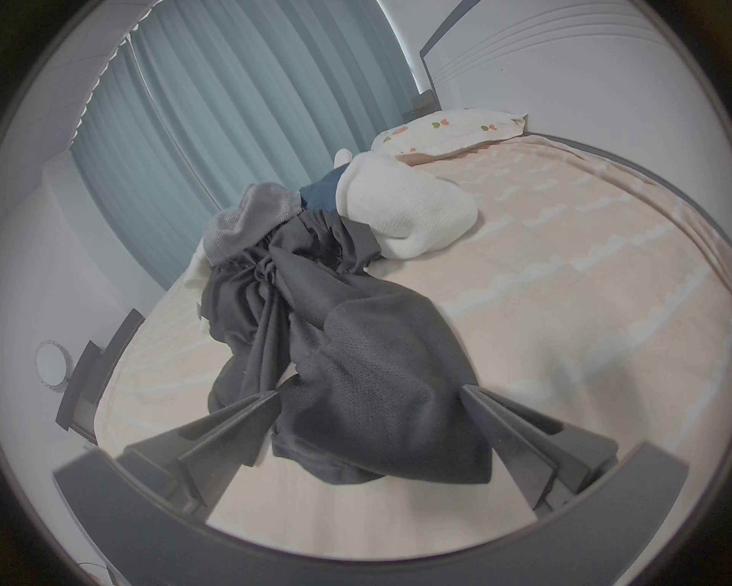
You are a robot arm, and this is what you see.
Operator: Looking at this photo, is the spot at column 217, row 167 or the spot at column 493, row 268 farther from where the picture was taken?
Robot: The spot at column 217, row 167
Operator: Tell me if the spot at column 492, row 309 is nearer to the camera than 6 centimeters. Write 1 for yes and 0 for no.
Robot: 0
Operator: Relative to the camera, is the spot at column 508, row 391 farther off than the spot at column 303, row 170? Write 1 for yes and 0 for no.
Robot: 0
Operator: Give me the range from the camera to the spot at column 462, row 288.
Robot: 15.1 centimeters
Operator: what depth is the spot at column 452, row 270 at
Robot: 17.0 centimeters
